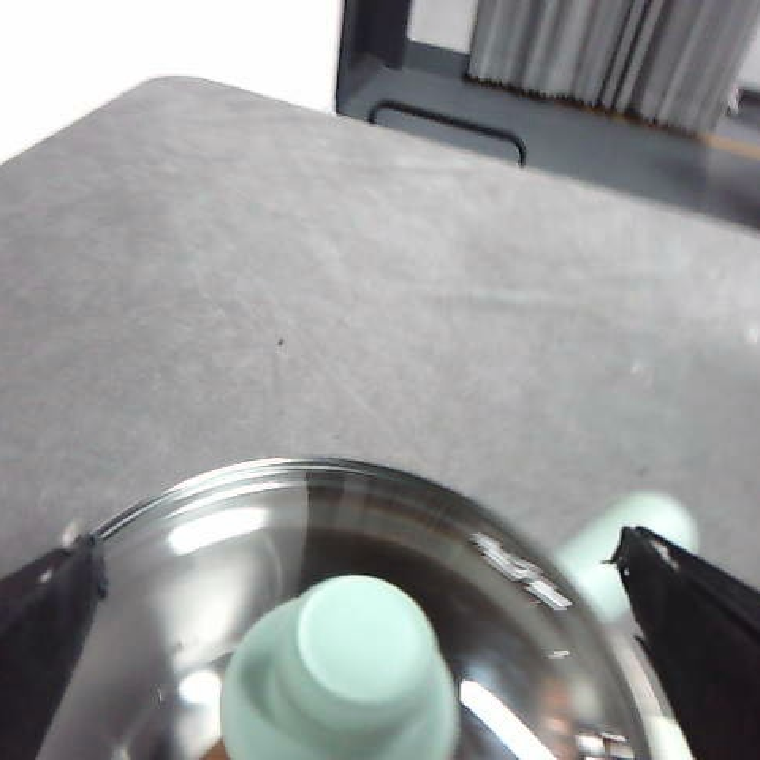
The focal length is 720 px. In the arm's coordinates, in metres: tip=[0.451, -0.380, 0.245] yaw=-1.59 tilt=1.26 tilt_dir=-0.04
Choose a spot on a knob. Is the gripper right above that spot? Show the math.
Knob: pixel (349, 672)
Going straight down, the gripper lands at: (361, 631)
Error right in the image ≈ -0.002 m
Error up in the image ≈ -0.008 m
Image right, in the arm's axes = (cos(yaw), sin(yaw)) = (cos(-1.59), sin(-1.59)) = (-0.019, -1.000)
Image up, in the arm's axes = (-sin(yaw), cos(yaw)) = (1.000, -0.019)
Move = error right * image right + error up * image up = -0.002 * (-0.019, -1.000) + (-0.008) * (1.000, -0.019) = (-0.008, 0.002) m
New position = tip + move = (0.451, -0.380) + (-0.008, 0.002) = (0.443, -0.378) m
Length of the move = sqrt((-0.008)^2 + 0.002^2) = 0.008 m
Lined up (within 0.02 m)? 0.008 < 0.02, so yes
